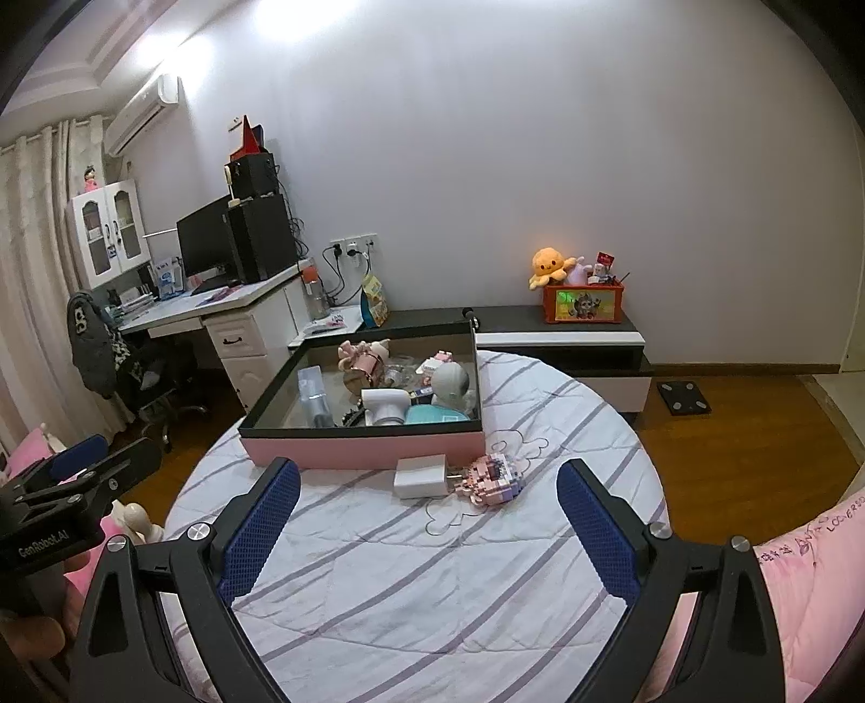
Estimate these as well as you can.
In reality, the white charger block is 5 cm wide.
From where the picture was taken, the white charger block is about 30 cm away.
